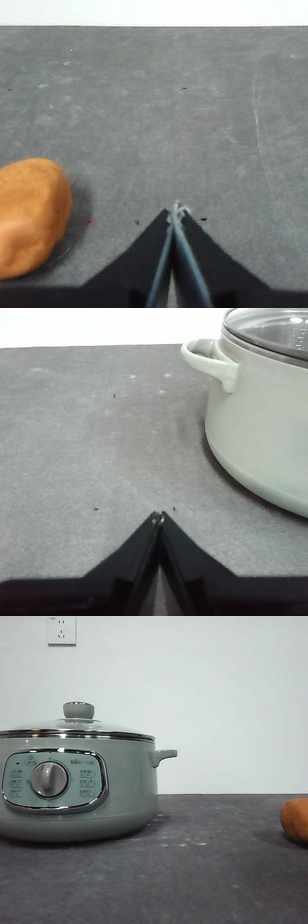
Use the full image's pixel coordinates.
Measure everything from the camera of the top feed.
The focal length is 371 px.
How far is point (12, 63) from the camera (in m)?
0.55
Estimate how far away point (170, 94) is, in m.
0.48
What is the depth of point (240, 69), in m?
0.56
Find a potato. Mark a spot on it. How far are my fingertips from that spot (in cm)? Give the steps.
Where the fingertips would meet: pixel (177, 216), depth ~ 13.4 cm
Potato: pixel (18, 216), depth ~ 22.7 cm
Ahead = object depth - fingertip depth = 22.7 - 13.4 = 9.3 cm
Right of the fingertips ~ -9.6 cm
Down from the fingertips ~ 1.8 cm
Total distance = sqrt(ahead**2 + right**2 + down**2) = sqrt(9.3**2 + (-9.6)**2 + 1.8**2) = 13.5 cm
